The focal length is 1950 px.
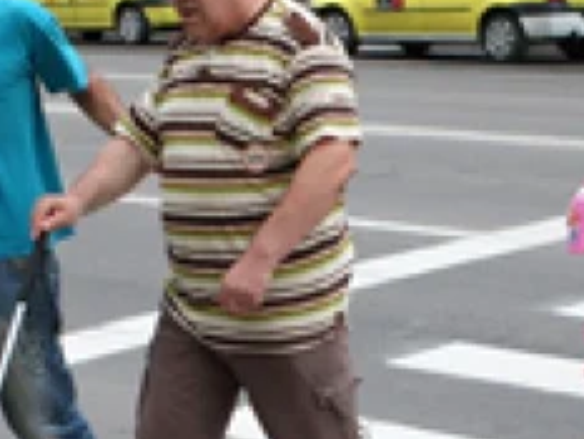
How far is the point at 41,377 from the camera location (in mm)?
5209

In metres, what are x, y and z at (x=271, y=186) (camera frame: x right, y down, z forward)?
(-0.04, -0.07, 4.49)

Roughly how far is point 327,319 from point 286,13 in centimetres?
72

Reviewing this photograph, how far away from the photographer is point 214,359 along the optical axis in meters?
4.71

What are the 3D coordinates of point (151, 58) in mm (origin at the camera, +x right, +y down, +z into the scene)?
(-1845, -2127, 26439)

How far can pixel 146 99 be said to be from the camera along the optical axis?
4755 millimetres

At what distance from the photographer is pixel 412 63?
79.8 feet

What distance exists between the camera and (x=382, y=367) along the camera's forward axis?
26.2ft

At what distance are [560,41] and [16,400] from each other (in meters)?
19.1

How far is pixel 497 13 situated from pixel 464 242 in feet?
43.4

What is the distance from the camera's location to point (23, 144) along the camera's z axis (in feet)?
17.2

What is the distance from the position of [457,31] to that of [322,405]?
19729mm

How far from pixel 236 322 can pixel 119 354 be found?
4012mm

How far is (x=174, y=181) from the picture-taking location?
14.9 ft

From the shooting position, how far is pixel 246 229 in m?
4.50

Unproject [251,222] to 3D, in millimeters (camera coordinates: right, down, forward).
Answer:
(-90, 6, 4497)

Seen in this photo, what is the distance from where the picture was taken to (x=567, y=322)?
8.63 meters

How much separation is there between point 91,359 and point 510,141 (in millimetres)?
7043
